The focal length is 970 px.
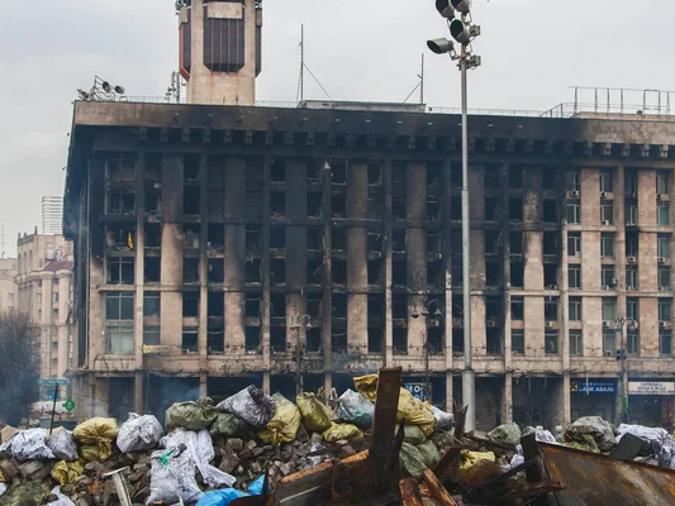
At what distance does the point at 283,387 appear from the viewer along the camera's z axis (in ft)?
193

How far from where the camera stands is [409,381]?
57.6 m

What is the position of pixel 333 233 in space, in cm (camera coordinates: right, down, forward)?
(-24, -122, 6000)

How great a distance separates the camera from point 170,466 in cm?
1411

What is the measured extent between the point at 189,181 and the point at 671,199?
1236 inches

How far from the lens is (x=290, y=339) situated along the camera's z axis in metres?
58.5

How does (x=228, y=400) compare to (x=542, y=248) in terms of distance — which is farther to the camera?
(x=542, y=248)

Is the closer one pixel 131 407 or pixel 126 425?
pixel 126 425

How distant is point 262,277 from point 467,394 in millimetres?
38988

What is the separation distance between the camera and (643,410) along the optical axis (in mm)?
60572

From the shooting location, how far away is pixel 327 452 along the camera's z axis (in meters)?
13.6

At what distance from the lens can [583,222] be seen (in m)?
62.2

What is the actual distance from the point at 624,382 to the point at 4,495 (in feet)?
167

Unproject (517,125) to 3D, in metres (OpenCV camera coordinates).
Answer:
(11.29, -8.00, 60.85)

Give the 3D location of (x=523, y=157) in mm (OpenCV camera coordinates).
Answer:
(11854, -6090, 61703)

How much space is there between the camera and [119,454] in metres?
15.0

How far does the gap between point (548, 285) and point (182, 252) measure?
23.2 metres

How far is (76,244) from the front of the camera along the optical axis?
76.2 m

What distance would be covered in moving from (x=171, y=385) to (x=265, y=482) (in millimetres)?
47031

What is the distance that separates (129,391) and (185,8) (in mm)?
25213

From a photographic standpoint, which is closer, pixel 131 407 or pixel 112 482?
pixel 112 482
